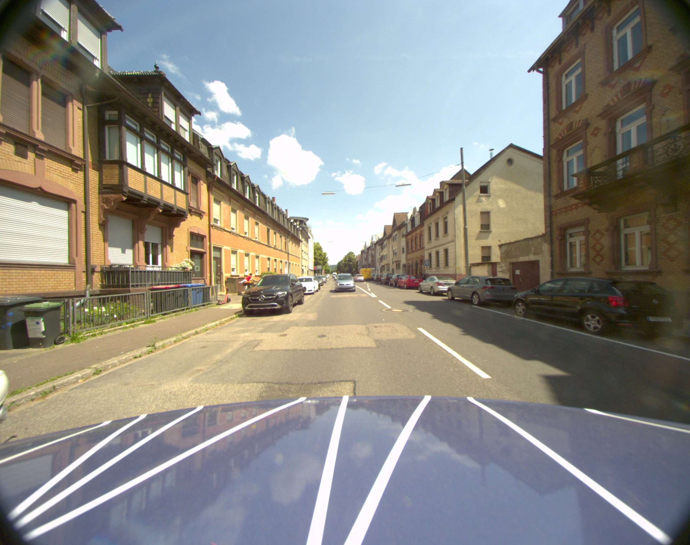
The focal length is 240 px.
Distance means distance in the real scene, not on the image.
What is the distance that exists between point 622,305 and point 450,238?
736 inches

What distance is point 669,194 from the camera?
7.34 meters

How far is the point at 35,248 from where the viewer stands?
277 inches

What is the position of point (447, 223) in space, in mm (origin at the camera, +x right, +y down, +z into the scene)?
(10018, -5114, 23906)

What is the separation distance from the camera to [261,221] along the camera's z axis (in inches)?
960

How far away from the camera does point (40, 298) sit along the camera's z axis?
6.93m

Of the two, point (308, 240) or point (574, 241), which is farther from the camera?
point (308, 240)

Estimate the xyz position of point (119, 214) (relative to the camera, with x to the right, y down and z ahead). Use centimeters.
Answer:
(-878, -236, 937)

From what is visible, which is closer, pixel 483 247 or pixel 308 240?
pixel 483 247

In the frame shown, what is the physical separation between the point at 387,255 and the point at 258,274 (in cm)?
3856

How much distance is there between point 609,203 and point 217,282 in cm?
2038

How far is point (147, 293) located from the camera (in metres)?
8.55

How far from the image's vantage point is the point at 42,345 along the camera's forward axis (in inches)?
197

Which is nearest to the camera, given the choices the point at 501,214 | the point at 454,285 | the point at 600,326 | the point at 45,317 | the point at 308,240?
the point at 45,317

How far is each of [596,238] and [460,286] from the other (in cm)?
555

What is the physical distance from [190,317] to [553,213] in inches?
656

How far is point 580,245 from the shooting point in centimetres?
1060

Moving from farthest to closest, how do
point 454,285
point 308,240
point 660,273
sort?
point 308,240
point 454,285
point 660,273

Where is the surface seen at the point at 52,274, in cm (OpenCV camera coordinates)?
(-880, -3, 725)

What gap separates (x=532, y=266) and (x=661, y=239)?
18.6ft

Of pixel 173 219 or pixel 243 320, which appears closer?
pixel 243 320

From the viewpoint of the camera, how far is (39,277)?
6.96 m

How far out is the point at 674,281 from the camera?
7397 millimetres
